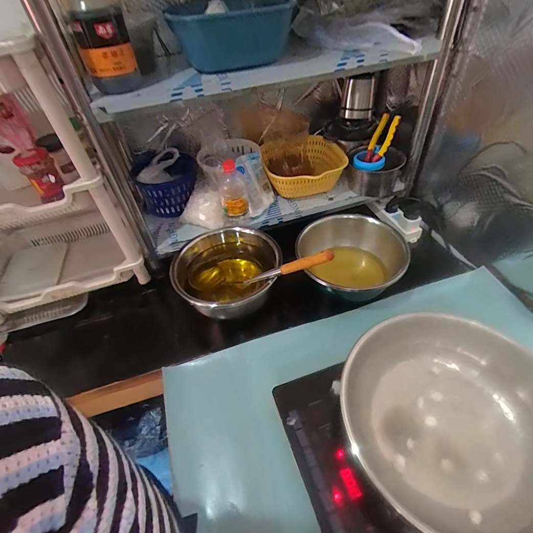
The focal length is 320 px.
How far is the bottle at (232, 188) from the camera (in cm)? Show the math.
Endpoints: (227, 159), (238, 217)
True size ≈ 14.7 cm
Size in pixels = √((238 − 227)² + (217 − 159)²) = 59 px
Distance = focal length × true size / size in pixels = 320 × 14.7 / 59 = 79.7 cm
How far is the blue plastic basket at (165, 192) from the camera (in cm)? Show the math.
Endpoints: (130, 174), (197, 174)
True size ≈ 19.2 cm
Size in pixels = 197 − 130 = 67 px
Distance = focal length × true size / size in pixels = 320 × 19.2 / 67 = 91.7 cm
